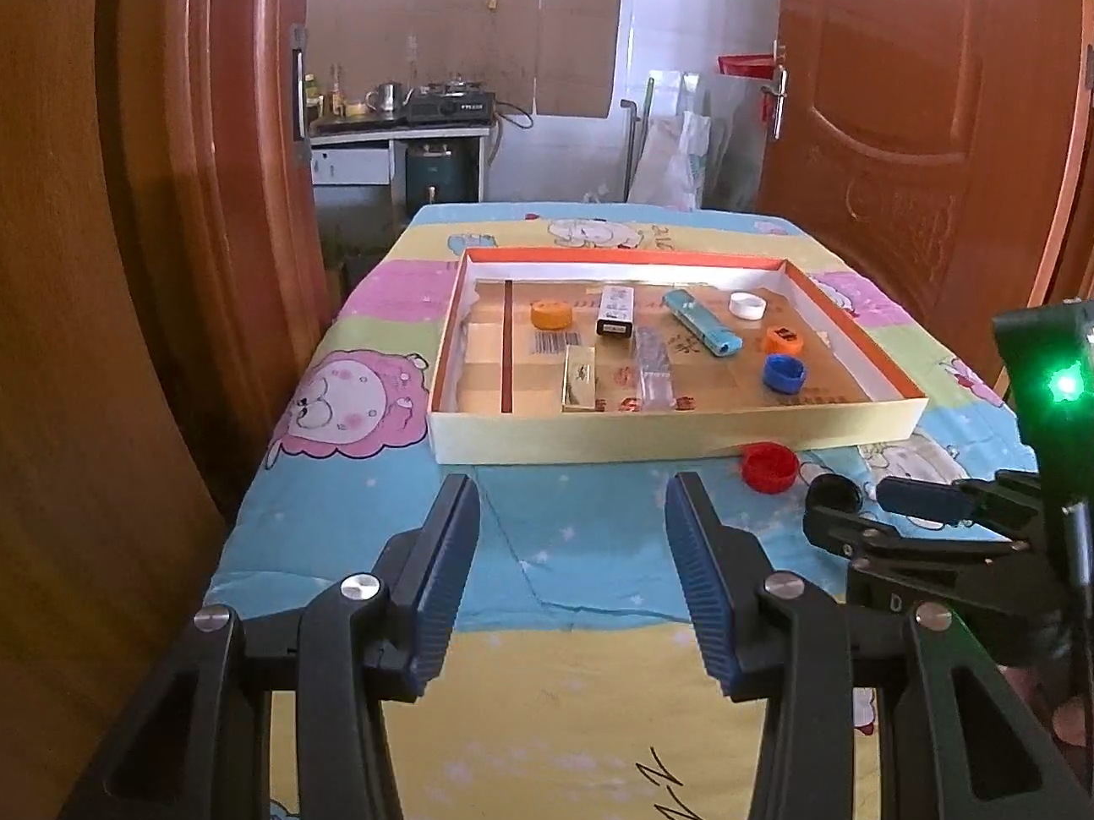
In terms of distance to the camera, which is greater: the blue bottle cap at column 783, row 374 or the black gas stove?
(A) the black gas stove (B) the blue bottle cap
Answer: A
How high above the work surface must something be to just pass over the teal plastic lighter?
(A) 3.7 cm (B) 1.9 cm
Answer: B
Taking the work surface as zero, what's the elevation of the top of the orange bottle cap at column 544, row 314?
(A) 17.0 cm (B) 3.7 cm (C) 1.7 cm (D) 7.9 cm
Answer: C
